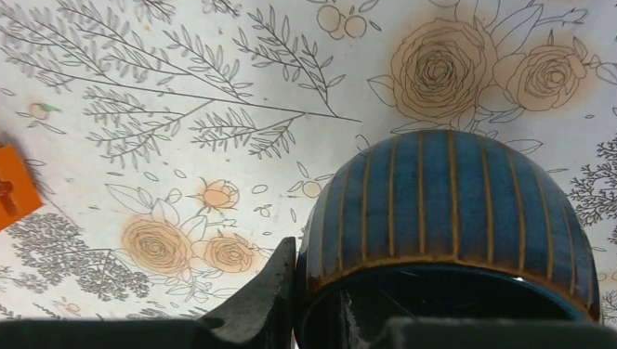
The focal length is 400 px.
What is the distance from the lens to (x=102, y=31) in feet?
0.548

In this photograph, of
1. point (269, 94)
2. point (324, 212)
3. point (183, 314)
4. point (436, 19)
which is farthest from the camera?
point (183, 314)

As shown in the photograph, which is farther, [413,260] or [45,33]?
[45,33]

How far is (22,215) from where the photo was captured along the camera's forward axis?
204 millimetres

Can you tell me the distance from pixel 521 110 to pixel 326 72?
0.267 feet

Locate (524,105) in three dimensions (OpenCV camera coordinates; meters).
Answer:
(0.088, -0.028, 0.162)

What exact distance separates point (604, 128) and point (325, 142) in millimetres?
116

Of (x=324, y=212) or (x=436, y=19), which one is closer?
(x=324, y=212)

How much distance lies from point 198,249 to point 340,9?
0.143 metres

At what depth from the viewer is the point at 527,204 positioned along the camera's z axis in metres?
0.094

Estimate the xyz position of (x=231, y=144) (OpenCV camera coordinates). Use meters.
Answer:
(-0.035, -0.014, 0.186)

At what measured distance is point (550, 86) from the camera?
157mm

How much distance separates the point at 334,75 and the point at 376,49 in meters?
0.019

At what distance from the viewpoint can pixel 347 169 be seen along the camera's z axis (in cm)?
12.3

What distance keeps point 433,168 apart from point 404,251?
26mm

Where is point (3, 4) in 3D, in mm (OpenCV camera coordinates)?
(-123, -68, 166)

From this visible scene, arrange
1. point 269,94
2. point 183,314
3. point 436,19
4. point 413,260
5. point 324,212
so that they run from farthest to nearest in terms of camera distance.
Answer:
1. point 183,314
2. point 269,94
3. point 436,19
4. point 324,212
5. point 413,260

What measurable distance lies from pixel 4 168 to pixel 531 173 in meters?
0.223

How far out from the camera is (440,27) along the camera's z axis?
0.498ft

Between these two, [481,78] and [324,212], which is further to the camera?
[481,78]

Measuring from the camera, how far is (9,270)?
249mm

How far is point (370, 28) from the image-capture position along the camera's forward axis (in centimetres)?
15.5

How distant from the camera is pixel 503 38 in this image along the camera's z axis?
0.151 metres
